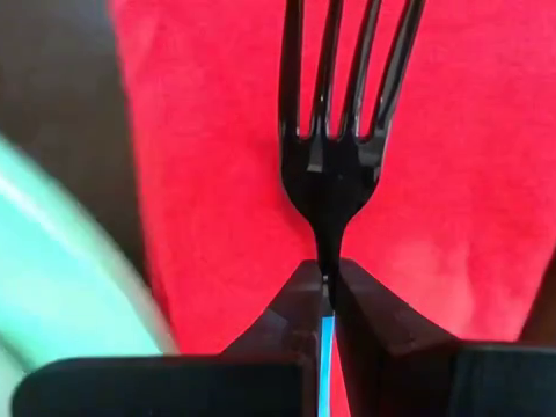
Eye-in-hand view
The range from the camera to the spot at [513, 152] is 99 mm.
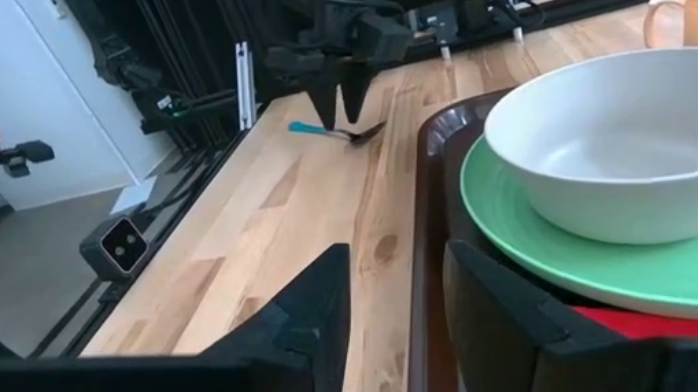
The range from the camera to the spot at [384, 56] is 471 mm.
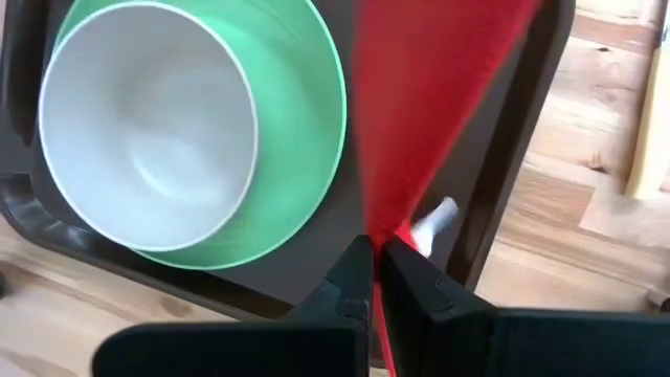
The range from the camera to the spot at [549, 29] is 243 mm.
